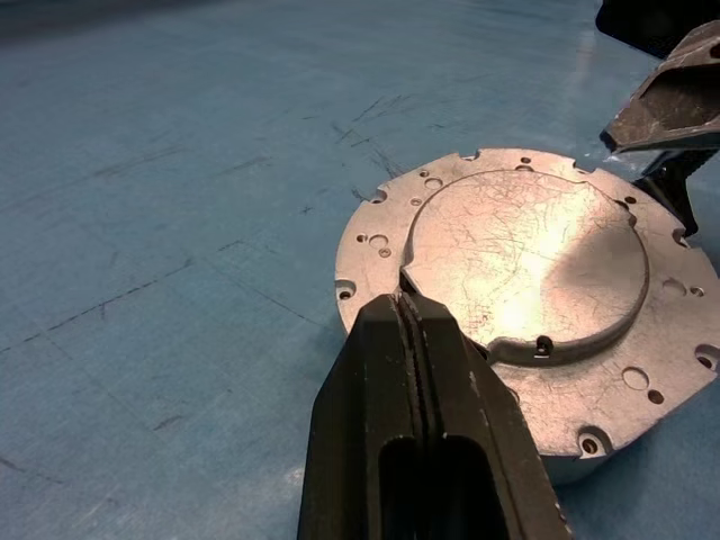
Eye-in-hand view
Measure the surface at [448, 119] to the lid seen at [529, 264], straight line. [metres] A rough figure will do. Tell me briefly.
Just about 0.18m.
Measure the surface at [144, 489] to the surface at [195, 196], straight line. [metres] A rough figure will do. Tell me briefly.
Just about 0.13m.
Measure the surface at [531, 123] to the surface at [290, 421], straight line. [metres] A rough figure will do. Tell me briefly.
Just about 0.23m.
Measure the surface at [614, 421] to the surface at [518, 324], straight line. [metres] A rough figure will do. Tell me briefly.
Just about 0.03m.
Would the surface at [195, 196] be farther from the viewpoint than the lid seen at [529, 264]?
yes
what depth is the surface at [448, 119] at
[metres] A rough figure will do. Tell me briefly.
Its depth is about 0.26m.
